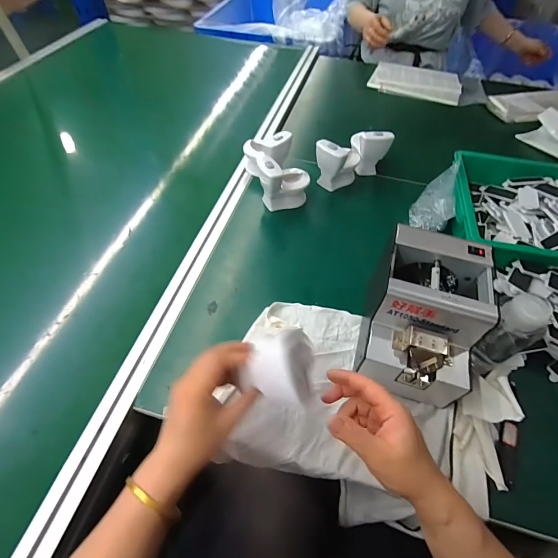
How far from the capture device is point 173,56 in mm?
2368

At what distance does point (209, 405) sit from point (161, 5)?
267.6cm

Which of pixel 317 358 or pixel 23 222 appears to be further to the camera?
pixel 23 222

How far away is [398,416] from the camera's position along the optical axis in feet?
1.038

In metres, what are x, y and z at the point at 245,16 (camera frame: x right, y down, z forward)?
(-0.156, -1.226, 1.534)

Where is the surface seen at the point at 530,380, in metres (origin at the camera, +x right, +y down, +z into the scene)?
(0.360, 0.145, 0.470)

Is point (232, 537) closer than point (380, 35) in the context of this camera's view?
Yes

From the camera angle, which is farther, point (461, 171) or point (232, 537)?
point (461, 171)

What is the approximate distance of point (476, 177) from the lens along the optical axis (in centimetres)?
67.7

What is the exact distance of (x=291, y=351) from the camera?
0.316m

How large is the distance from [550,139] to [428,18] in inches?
23.51

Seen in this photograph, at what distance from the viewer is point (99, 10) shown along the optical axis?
4.932ft

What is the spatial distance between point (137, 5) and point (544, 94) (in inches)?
92.79

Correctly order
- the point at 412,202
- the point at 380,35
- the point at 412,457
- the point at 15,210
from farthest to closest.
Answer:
the point at 15,210
the point at 380,35
the point at 412,202
the point at 412,457

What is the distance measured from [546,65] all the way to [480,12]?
44.0cm

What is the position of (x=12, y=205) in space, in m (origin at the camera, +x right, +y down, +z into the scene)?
(-1.038, -0.285, 1.280)

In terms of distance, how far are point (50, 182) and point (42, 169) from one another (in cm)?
5.8

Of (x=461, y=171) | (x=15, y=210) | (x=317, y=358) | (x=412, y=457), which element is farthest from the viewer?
(x=15, y=210)

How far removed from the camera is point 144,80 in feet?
7.694

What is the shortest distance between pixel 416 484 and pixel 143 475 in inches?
10.02

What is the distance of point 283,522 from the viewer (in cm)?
55.7

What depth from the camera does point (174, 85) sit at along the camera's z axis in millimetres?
2482

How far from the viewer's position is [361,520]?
0.504 metres
